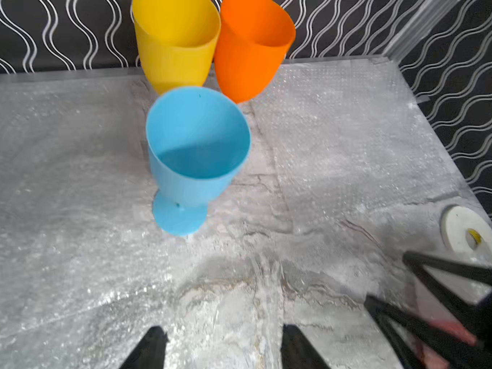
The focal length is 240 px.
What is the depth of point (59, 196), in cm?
30.6
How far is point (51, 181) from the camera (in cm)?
31.0
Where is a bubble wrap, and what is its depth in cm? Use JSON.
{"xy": [362, 157], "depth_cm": 45.8}
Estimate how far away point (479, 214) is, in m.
0.482
